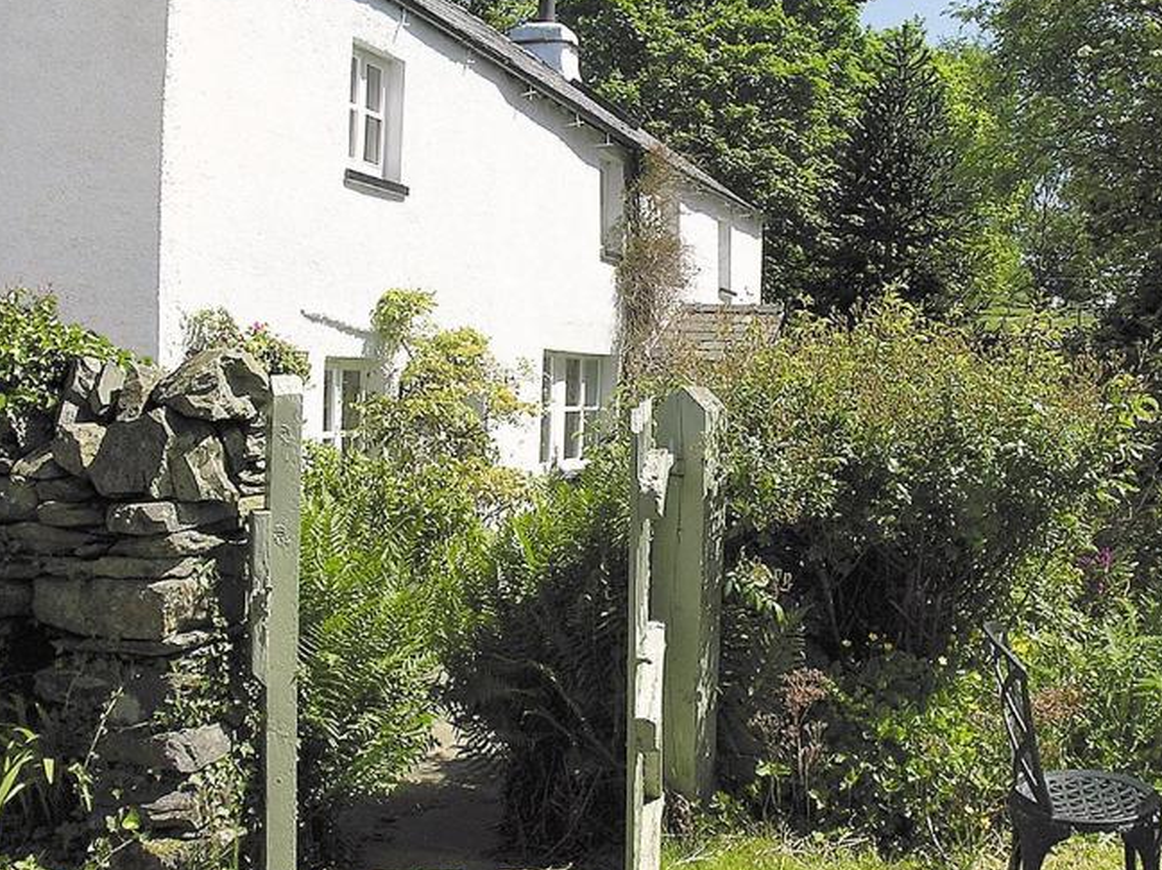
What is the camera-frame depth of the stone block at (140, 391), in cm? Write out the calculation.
Edge pixels: (147, 361), (119, 421)
Physical size across the line of sight ≈ 25.7 cm
Apparent size = √((147 − 119)² + (421 − 361)²) = 66 px
Focal length ≈ 1190 px
Depth = focal length × physical size ÷ apparent size = 1190 × 25.7 ÷ 66 = 463.4 cm
